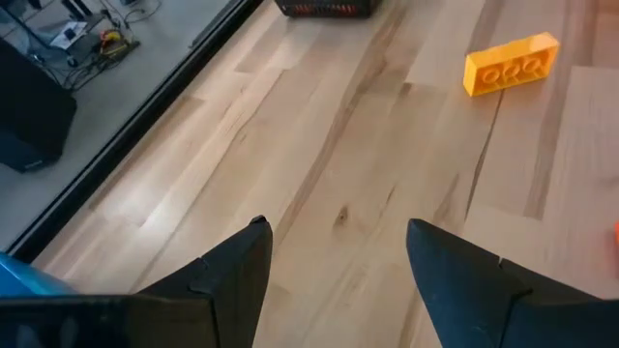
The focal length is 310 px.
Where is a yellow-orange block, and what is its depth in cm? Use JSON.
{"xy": [515, 63], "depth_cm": 25.4}
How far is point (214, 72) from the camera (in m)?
0.41
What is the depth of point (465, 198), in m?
0.23
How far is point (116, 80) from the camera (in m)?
2.29
